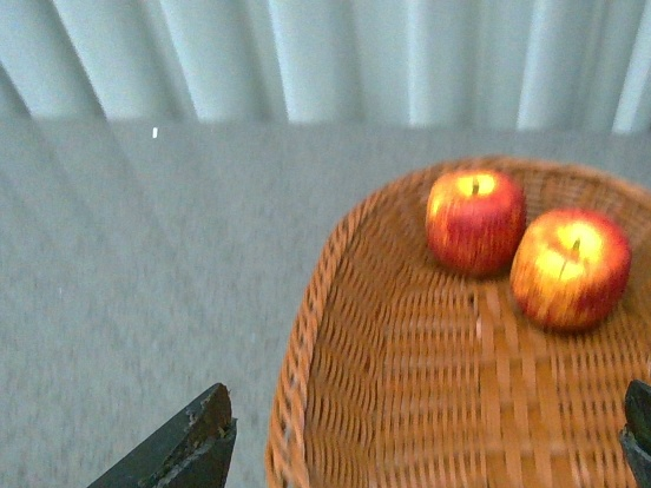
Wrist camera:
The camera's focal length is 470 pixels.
### Sideways bump of the red apple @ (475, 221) with the gripper: trailing edge is left or right, camera view?
left

### To separate the red apple from the gripper, is it good advice to move the red apple toward the camera image's left?
no

